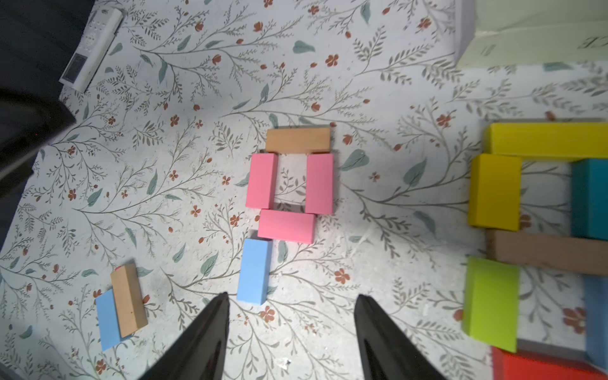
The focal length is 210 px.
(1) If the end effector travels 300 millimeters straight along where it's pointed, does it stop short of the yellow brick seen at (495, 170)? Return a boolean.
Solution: False
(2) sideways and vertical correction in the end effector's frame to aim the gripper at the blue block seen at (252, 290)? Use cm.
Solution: Left: 4.6 centimeters and down: 10.2 centimeters
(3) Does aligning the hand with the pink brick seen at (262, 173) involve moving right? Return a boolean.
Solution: False
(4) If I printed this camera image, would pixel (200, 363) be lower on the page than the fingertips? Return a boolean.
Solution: True
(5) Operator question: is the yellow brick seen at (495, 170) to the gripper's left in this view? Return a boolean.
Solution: False
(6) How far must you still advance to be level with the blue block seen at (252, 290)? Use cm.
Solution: 9.1 centimeters
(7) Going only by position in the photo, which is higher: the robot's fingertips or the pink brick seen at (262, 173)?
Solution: The pink brick seen at (262, 173)
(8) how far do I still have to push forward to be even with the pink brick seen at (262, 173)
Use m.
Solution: 0.164 meters
